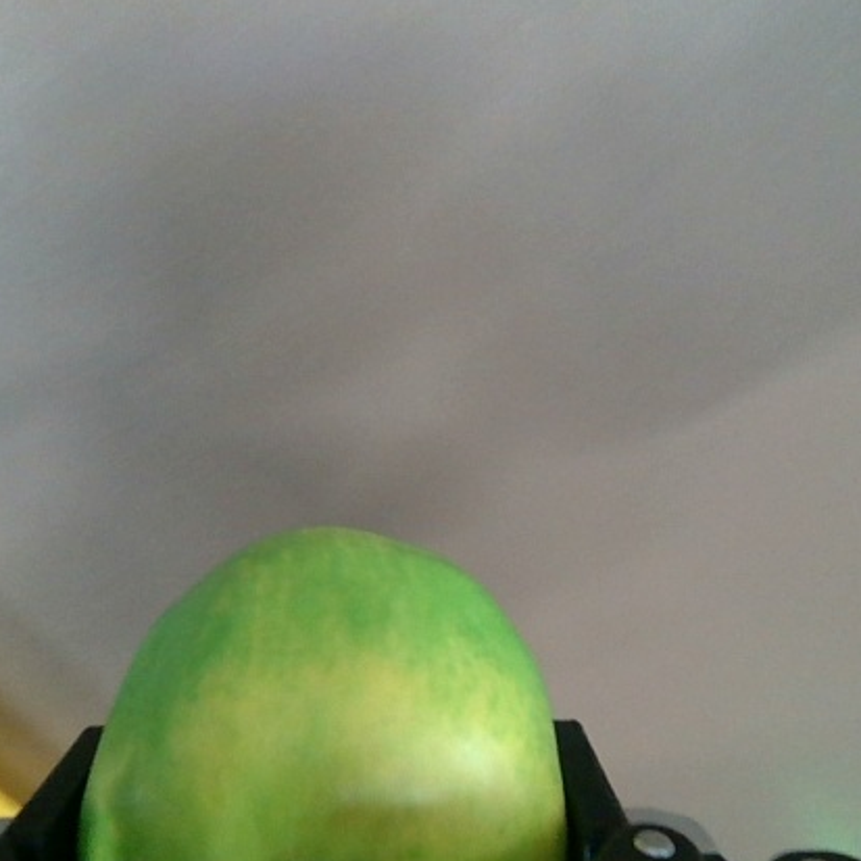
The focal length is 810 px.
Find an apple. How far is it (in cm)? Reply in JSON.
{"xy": [324, 774], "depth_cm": 10.2}
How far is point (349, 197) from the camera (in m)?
0.21
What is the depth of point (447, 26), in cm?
19.1
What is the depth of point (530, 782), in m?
0.11
